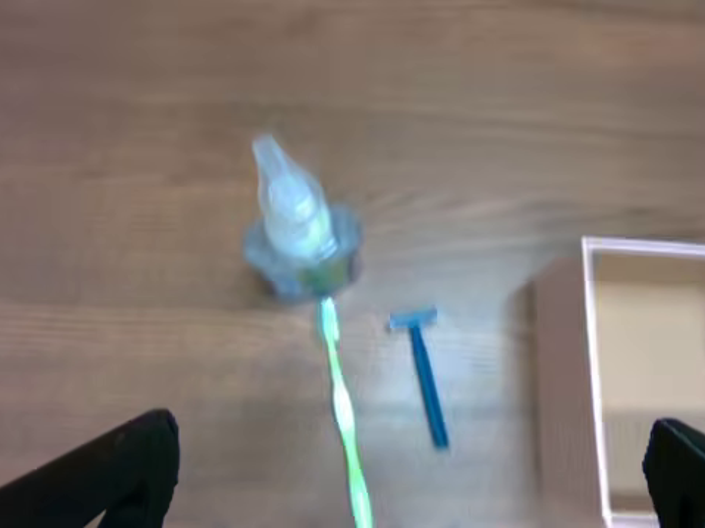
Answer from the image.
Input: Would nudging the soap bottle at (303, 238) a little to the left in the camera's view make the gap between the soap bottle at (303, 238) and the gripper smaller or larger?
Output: Larger
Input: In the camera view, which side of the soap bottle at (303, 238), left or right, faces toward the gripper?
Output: Right
